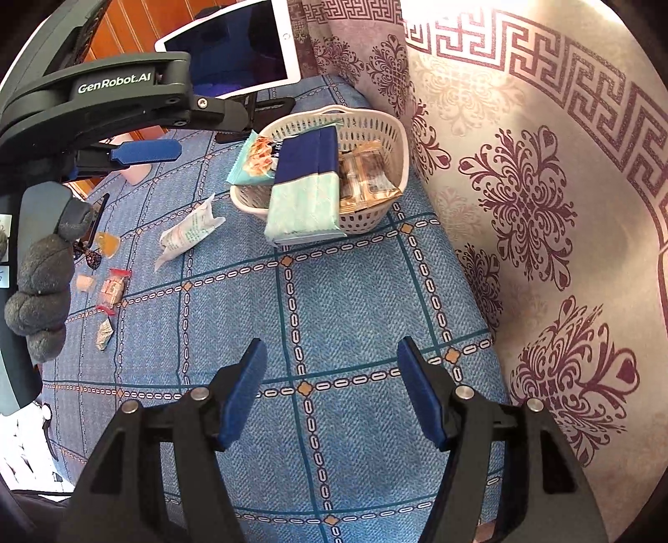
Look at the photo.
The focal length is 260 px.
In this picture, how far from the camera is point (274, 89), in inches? 18.2
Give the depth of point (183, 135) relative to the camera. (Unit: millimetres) 455
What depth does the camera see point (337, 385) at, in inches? 7.9
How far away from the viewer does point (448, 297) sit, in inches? 8.1
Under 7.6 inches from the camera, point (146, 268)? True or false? False
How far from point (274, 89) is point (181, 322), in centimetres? 52.6
